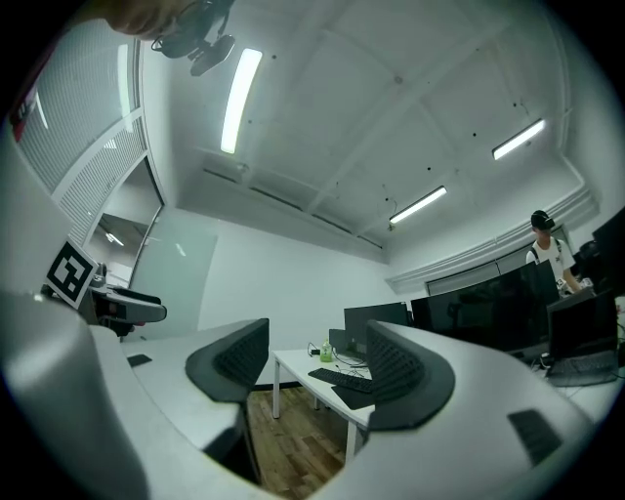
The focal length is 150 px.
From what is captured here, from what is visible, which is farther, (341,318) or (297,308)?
(341,318)

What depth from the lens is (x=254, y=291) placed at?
2049 mm

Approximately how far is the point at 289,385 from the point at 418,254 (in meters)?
3.955

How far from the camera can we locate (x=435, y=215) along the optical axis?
305.0 cm

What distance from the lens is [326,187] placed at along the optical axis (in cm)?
271.0

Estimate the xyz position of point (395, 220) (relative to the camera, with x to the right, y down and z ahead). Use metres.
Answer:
(1.605, -0.561, 2.664)

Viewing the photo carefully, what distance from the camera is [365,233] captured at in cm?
420.1

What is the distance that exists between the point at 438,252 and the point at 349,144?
3.096m

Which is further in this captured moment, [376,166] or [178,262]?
[376,166]

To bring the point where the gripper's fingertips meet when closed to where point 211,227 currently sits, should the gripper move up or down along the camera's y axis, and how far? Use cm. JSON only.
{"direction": "up", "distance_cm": 39.6}

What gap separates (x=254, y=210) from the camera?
109.77 inches

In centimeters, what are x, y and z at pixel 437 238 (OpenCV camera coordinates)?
(299.2, -23.9, 295.8)

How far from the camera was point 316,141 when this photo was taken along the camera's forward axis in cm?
204.7

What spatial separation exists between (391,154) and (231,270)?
3184 mm

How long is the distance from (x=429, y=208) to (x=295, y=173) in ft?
10.383

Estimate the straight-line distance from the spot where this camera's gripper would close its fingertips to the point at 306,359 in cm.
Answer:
137.4

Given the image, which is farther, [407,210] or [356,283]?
[356,283]

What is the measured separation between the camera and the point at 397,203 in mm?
2980

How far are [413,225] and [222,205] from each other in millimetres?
4568

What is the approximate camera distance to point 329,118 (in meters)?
1.717

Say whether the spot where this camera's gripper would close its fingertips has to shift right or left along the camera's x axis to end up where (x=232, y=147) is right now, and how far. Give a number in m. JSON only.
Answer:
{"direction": "left", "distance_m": 0.952}

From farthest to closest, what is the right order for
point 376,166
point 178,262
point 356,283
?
point 356,283
point 376,166
point 178,262

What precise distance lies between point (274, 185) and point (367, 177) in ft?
6.254

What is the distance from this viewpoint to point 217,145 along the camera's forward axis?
2054mm

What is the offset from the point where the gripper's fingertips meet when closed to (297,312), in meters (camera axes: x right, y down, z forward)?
(-0.254, 0.965, 2.139)

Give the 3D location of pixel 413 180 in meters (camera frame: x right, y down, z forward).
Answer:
(1.987, -1.363, 2.447)

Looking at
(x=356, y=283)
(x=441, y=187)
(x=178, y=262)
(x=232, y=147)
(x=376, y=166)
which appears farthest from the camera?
(x=356, y=283)
